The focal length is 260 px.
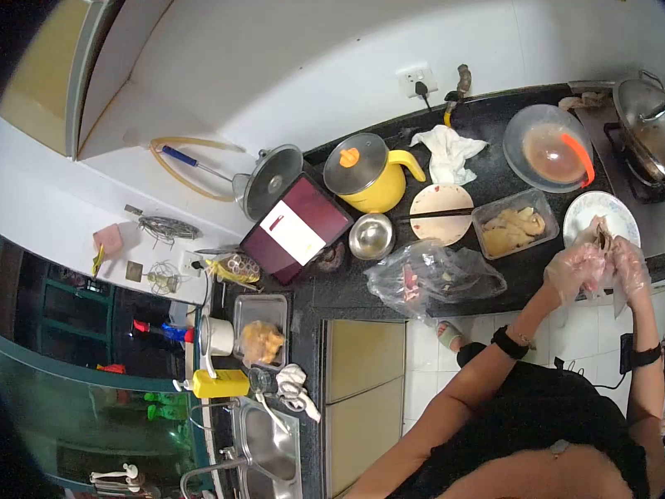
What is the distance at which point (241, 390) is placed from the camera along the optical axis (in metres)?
0.72

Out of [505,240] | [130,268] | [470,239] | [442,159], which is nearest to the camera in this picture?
[505,240]

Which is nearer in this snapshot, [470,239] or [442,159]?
[470,239]

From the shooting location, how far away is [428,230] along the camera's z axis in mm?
566

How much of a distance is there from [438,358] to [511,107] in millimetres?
1174

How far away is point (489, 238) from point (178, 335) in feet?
3.60

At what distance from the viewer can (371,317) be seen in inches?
23.88

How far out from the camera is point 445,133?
0.57 m

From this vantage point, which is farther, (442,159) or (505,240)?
(442,159)

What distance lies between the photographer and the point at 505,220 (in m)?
0.43

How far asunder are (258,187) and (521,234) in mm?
686

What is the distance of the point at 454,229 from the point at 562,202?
281 millimetres

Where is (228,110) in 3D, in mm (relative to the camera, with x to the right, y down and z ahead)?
(-387, -492, 768)

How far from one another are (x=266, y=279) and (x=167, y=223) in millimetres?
378

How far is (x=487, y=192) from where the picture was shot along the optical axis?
513 millimetres

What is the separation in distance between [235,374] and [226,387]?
6.3 cm

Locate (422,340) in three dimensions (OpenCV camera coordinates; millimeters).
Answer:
(456, 476, 1207)

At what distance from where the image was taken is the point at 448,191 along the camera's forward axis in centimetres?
55.7

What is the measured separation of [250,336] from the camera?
26.96 inches

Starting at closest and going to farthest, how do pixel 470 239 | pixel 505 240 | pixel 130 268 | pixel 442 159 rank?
1. pixel 505 240
2. pixel 470 239
3. pixel 442 159
4. pixel 130 268

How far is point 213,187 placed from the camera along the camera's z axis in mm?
689

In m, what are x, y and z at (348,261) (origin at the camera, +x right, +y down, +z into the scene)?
(0.040, 0.032, 0.659)
